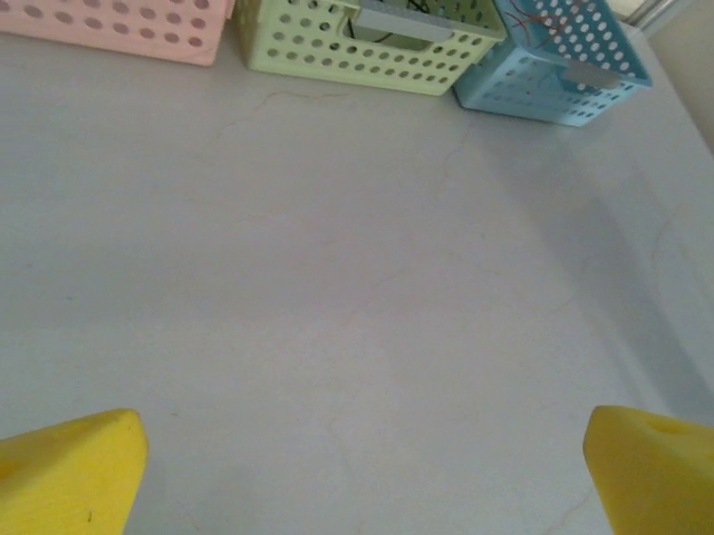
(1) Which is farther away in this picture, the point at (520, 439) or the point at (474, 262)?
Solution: point at (474, 262)
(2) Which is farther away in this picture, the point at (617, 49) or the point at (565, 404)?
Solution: point at (617, 49)
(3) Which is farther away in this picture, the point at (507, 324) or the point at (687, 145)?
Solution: point at (687, 145)
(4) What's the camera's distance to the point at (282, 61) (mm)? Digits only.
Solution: 327
